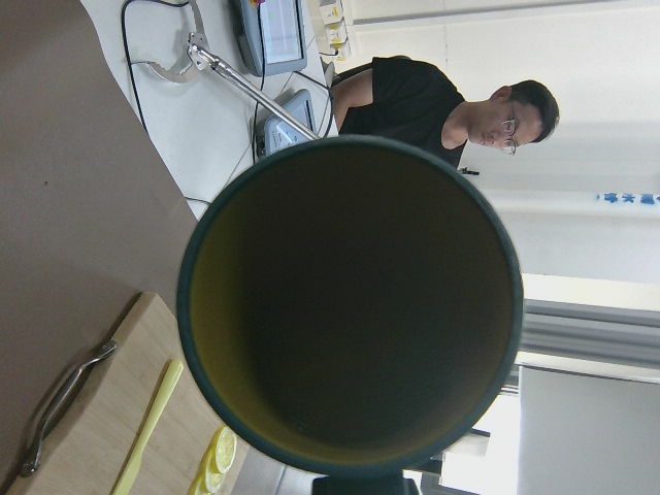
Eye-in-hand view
So how far away from us is the person at x=442, y=97 in this picture?
[1] 33.6 inches [2] 61.8 inches [3] 113.9 inches [4] 18.2 inches
2
How do the spot at pixel x=461, y=417 and the spot at pixel x=293, y=350 compare, which is closer to the camera?
[1] the spot at pixel x=293, y=350 [2] the spot at pixel x=461, y=417
2
What distance is there between the spot at pixel x=70, y=184 and the person at x=442, y=97?
[1] 54.7 inches [2] 104.3 inches
1
I want the one farther from the camera, the spot at pixel x=70, y=184 or the spot at pixel x=350, y=120.
[1] the spot at pixel x=350, y=120 [2] the spot at pixel x=70, y=184
1
Which is nearer to the camera, would you say: the spot at pixel x=501, y=377 or the spot at pixel x=597, y=60?
[1] the spot at pixel x=597, y=60 [2] the spot at pixel x=501, y=377
2
Check whether the distance from the camera to the spot at pixel x=59, y=236 exceeds 9 inches.
[1] Yes [2] No
1
How far does the spot at pixel x=597, y=60 sit from the spot at pixel x=59, y=236?
[1] 97.5 inches [2] 186.8 inches
1
